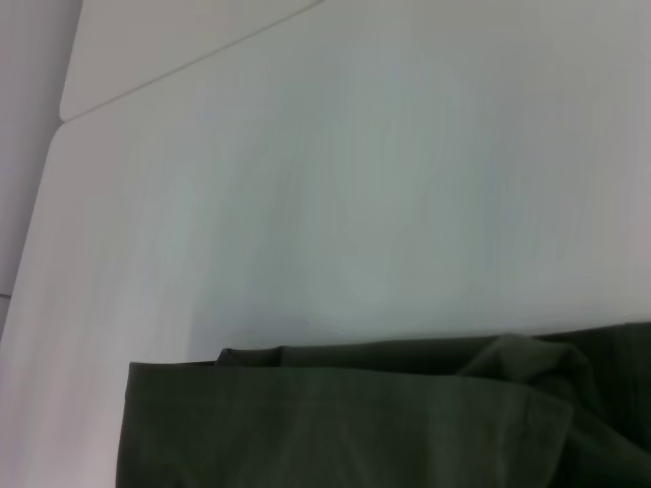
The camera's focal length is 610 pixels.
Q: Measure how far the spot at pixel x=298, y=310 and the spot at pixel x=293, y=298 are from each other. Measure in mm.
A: around 9 millimetres
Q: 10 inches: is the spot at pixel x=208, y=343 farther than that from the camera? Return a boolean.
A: true
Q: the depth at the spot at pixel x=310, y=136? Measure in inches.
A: around 15.1 inches
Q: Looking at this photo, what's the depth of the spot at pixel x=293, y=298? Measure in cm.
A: around 35.6 centimetres
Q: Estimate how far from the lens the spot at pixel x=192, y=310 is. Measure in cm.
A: around 42.6 centimetres
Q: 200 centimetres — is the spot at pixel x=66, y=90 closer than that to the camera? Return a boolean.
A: true
